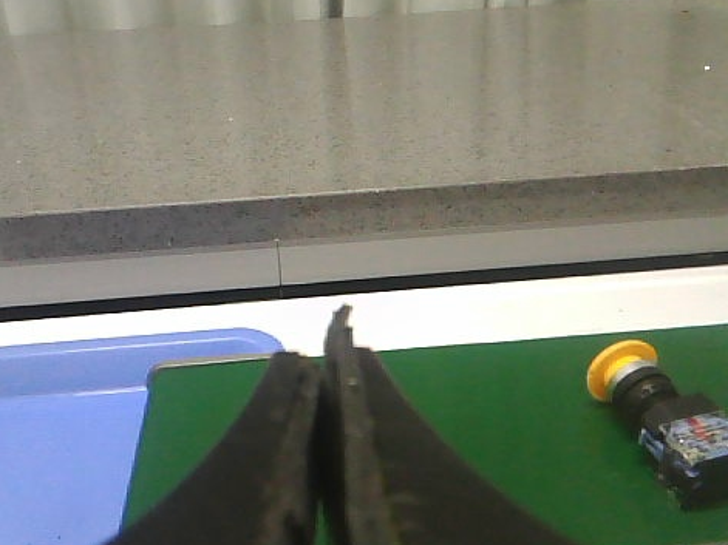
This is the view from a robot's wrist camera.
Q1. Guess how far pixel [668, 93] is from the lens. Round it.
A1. Approx. 0.76 meters.

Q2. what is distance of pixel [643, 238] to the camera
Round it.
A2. Approx. 0.64 meters.

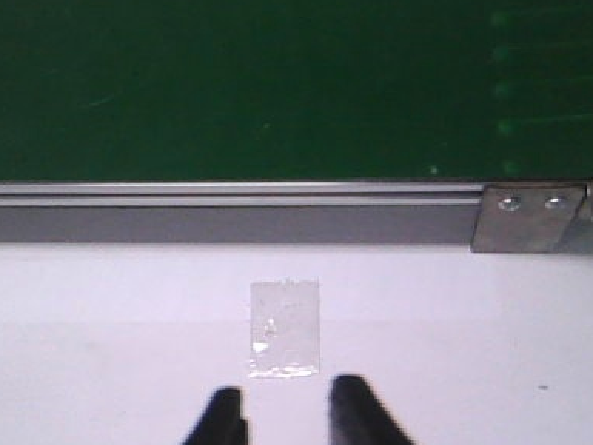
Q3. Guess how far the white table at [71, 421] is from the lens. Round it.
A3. Approx. 0.32 meters.

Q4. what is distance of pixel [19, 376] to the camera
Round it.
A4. Approx. 0.33 meters.

